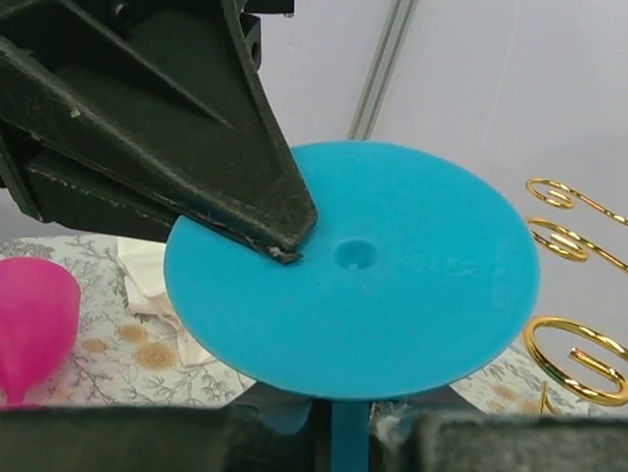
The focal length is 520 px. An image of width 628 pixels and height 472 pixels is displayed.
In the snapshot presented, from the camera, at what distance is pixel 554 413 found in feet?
0.106

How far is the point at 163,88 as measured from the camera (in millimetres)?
124

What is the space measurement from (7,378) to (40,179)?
0.325m

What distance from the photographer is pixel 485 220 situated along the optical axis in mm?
108

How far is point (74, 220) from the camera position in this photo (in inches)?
5.46

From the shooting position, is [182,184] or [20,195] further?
[20,195]

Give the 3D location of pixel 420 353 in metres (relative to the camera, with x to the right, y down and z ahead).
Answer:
(0.018, 0.019, 0.084)

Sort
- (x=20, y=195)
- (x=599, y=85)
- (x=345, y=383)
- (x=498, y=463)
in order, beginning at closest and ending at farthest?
(x=498, y=463) → (x=345, y=383) → (x=20, y=195) → (x=599, y=85)

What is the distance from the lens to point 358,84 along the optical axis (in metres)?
0.892

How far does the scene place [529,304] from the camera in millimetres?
89

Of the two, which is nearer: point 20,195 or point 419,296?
point 419,296

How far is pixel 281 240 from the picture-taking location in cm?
10.4

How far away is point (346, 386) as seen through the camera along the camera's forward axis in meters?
0.079

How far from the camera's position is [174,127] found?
0.392 feet

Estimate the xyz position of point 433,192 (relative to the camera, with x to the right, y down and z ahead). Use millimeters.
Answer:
(27, -10, 116)

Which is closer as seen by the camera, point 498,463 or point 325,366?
point 498,463

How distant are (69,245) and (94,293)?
0.102 m

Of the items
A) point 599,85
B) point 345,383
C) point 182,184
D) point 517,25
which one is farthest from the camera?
point 517,25

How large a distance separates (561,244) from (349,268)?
0.216 metres

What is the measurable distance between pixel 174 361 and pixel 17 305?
0.144 m

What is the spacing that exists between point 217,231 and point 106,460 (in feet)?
0.257

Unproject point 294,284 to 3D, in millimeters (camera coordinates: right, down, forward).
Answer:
(-3, 9, 98)

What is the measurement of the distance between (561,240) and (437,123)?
58.6cm
